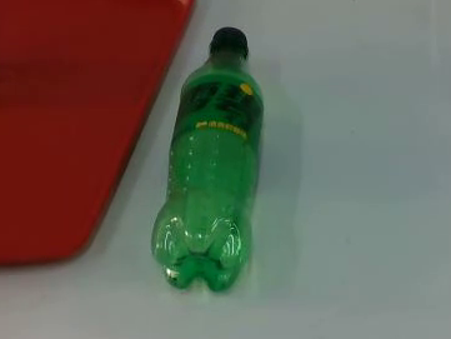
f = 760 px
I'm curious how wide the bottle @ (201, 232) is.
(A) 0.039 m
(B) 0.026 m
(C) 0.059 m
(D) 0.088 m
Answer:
(C) 0.059 m
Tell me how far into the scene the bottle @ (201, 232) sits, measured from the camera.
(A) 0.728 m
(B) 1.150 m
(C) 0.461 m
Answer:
(C) 0.461 m
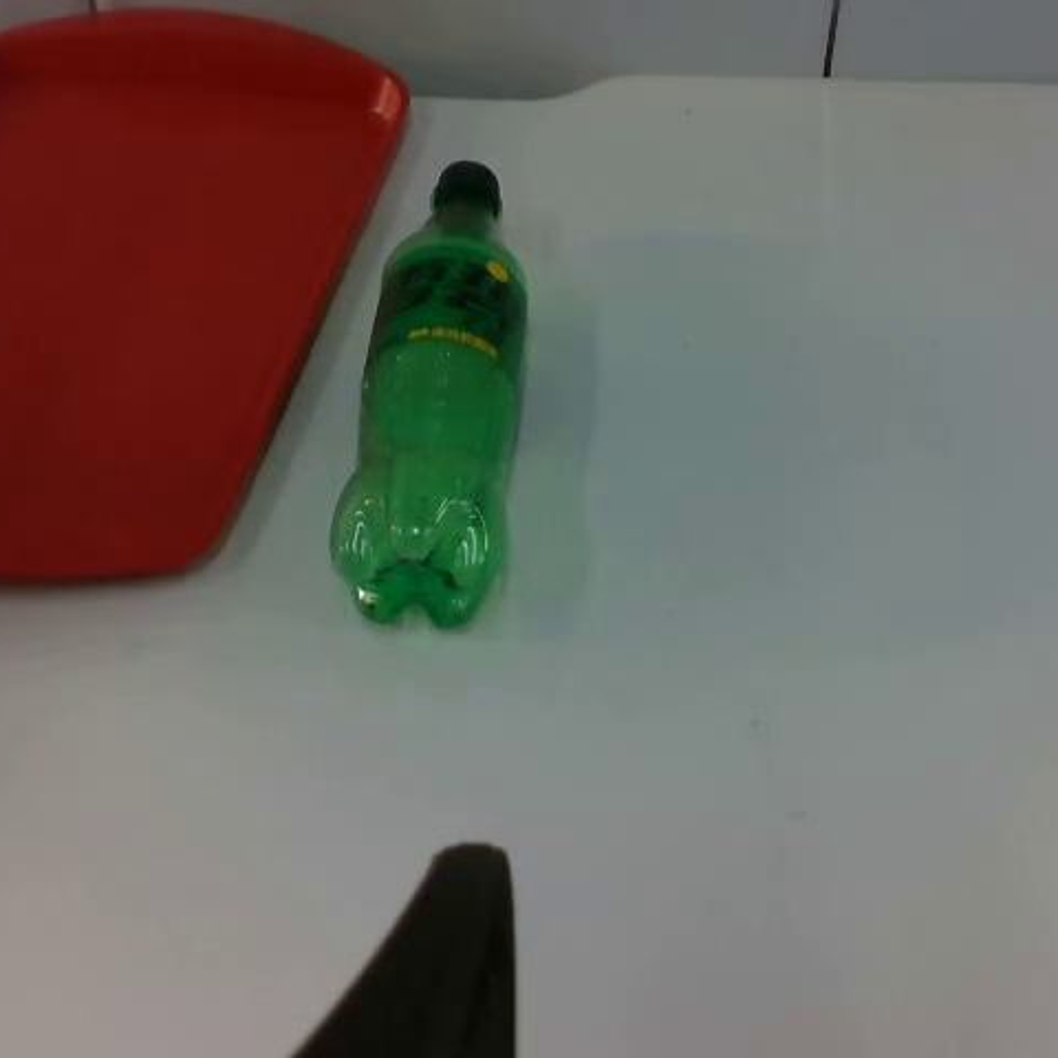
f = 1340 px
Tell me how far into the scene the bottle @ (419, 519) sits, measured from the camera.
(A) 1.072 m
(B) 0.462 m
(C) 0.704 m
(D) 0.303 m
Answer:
(B) 0.462 m
